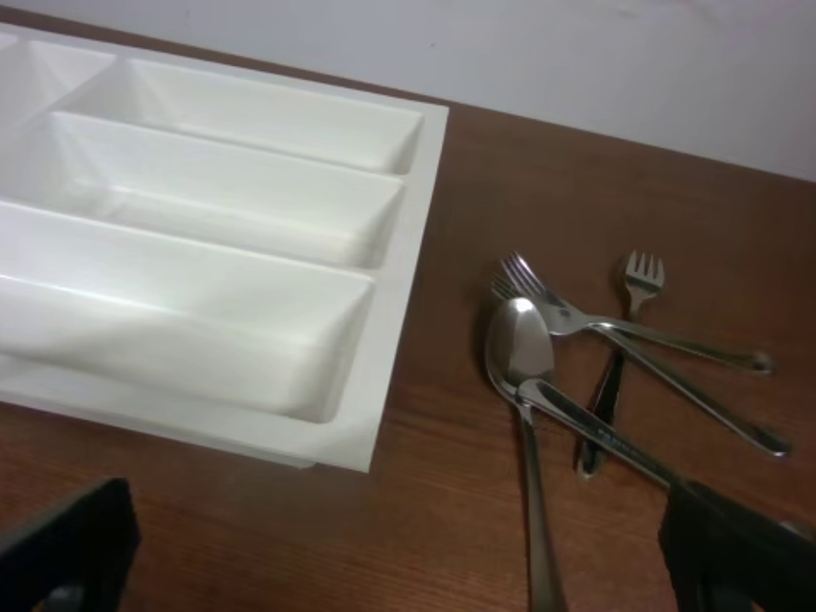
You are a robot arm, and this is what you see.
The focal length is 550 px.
lateral correction for the shiny metal utensil at pixel column 517, row 323	right
forward TCP travel left to the shiny metal utensil at pixel column 517, row 323	20 centimeters
